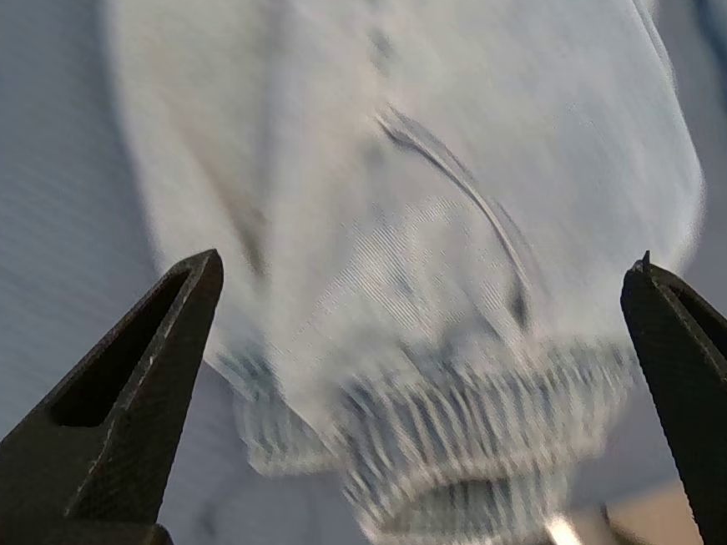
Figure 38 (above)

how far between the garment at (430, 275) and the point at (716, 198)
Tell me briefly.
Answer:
About 0.226 metres apart.
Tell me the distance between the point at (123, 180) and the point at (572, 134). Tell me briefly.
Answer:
About 0.232 metres apart.
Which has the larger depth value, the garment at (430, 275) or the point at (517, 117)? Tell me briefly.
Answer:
The point at (517, 117).
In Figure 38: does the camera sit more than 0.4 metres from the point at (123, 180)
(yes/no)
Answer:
no
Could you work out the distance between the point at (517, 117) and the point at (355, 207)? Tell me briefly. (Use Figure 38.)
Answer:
Best guess: 0.108 metres.
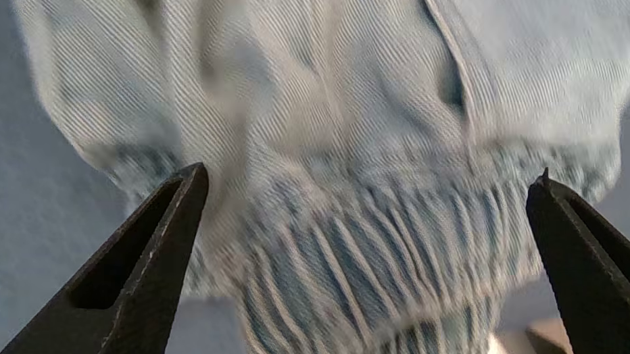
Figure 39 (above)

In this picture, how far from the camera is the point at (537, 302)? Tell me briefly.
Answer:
Its depth is about 0.223 metres.
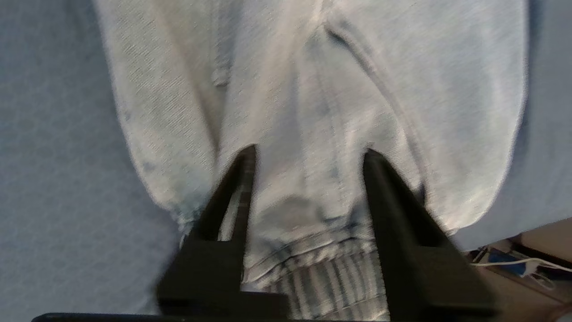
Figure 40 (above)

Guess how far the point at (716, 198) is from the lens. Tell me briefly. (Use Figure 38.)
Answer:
Somewhere near 0.347 metres.
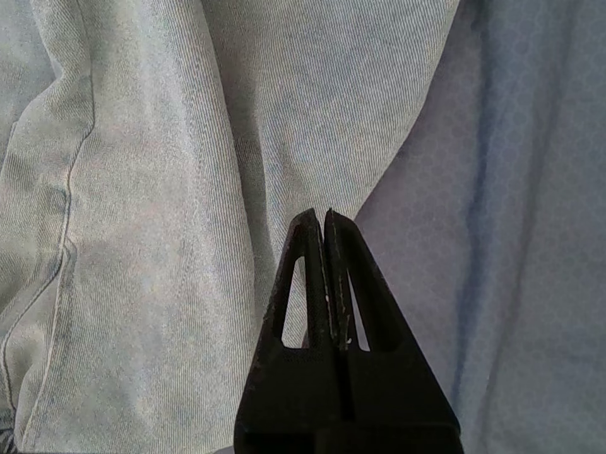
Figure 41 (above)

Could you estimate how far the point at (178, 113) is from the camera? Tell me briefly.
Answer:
Depth: 0.191 metres.
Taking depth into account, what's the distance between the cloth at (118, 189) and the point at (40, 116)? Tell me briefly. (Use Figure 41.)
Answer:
About 0.057 metres, straight-line.
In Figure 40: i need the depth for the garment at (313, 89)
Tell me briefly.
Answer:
Approximately 0.163 metres.
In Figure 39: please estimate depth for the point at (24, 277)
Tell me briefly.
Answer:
About 0.174 metres from the camera.
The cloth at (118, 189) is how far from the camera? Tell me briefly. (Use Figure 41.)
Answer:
0.221 metres.
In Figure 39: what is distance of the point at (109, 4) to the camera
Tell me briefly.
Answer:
The camera is 0.142 metres from the point at (109, 4).
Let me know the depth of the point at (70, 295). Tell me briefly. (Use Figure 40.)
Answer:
Roughly 0.166 metres.
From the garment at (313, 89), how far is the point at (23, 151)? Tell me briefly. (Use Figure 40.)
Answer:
About 0.152 metres, straight-line.
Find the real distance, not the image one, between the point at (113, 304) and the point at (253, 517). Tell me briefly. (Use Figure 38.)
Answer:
That's roughly 0.128 metres.
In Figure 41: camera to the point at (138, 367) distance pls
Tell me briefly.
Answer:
0.236 metres, roughly.
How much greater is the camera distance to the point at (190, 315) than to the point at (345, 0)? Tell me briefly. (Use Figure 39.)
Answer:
0.044 metres, approximately.
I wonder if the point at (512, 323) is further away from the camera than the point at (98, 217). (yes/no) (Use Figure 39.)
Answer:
yes
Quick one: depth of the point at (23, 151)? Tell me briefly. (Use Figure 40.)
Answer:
Approximately 0.143 metres.
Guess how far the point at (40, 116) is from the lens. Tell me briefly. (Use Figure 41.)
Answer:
That's 0.214 metres.
